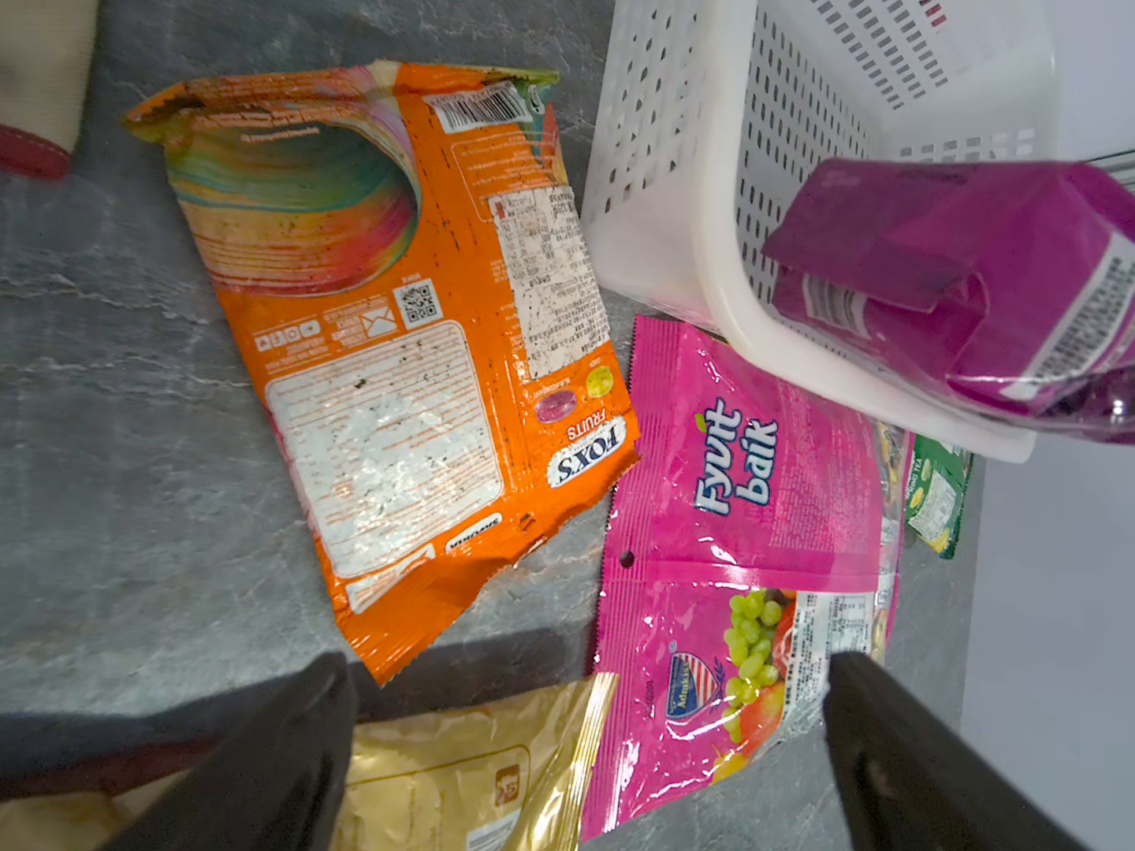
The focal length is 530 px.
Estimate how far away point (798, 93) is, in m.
0.340
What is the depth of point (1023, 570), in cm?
60.6
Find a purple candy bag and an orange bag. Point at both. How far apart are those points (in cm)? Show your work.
Purple candy bag: at (1004, 279), depth ~ 16.6 cm
Orange bag: at (373, 194), depth ~ 15.1 cm
Offset in the image plane ~ 19.3 cm
Depth offset = 16.6 - 15.1 = 1.5 cm
Distance = sqrt(offset in the image plane**2 + depth offset**2) = sqrt(19.3**2 + 1.5**2) = 19.4 cm
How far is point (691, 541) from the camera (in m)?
0.267
